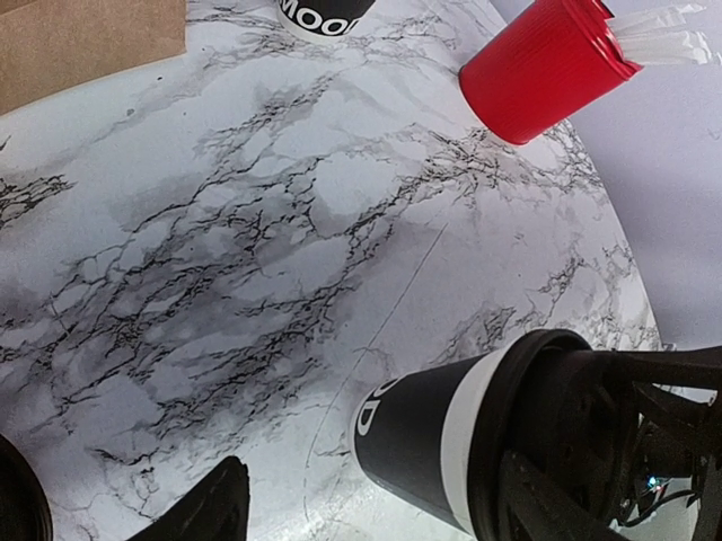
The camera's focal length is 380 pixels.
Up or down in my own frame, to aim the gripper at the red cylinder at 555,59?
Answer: Shift up.
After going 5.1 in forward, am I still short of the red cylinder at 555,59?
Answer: yes
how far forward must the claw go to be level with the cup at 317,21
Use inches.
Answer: That'd be 9.0 in.
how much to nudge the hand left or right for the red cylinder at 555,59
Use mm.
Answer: My estimate is 152 mm right.
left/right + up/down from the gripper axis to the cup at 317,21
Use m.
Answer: The gripper should go 0.038 m left and 0.159 m up.
